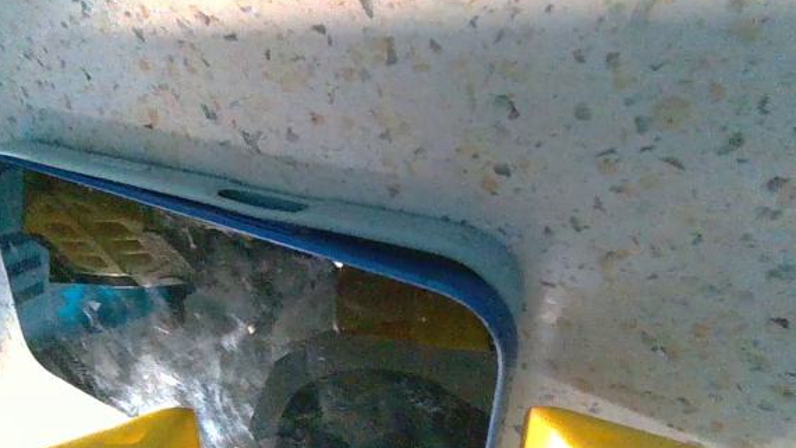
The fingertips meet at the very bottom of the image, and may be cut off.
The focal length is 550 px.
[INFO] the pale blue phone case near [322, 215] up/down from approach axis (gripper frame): up: 3 centimeters
